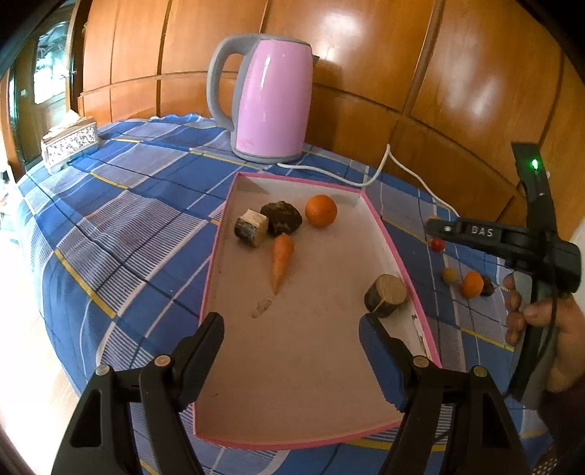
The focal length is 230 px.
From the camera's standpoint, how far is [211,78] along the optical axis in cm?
26.0

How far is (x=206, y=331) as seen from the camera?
0.289 feet

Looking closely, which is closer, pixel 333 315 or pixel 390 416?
pixel 390 416

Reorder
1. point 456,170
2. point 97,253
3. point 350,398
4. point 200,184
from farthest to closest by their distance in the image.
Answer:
1. point 456,170
2. point 200,184
3. point 97,253
4. point 350,398

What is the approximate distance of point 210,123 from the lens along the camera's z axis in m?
0.513

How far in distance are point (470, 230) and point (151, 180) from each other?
416 millimetres

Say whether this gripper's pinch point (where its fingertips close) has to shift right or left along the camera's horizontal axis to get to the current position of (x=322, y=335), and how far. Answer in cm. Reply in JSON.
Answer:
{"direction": "right", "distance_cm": 2.7}

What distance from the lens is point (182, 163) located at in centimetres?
34.6

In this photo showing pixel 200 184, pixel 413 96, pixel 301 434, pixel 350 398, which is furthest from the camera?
pixel 413 96

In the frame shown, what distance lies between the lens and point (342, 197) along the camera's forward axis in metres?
0.315

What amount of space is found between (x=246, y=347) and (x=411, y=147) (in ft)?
1.736

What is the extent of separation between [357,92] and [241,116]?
277mm

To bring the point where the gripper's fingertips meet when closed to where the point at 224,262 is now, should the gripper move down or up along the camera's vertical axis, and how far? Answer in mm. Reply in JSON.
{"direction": "up", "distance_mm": 27}

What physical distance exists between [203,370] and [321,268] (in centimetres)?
17.0

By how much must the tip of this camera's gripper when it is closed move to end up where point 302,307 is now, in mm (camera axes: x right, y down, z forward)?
(11, 12, 63)

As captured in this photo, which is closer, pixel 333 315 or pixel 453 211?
pixel 333 315

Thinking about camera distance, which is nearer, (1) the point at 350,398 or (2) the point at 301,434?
(2) the point at 301,434

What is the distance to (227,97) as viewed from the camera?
1.606 feet

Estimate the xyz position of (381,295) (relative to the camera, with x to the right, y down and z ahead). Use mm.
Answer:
(81, 36, 187)

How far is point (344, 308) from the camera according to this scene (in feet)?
0.658

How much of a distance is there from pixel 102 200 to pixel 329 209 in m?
0.334

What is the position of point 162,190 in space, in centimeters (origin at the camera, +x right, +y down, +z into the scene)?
(-18.8, -9.5, 28.2)

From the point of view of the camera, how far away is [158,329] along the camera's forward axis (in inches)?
5.92

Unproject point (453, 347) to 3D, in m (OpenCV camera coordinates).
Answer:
(0.188, 0.107, 0.193)

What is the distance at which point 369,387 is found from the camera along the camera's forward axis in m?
0.151

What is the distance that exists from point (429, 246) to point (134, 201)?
18.09 inches

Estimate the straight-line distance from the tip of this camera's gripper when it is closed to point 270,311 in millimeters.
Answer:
58
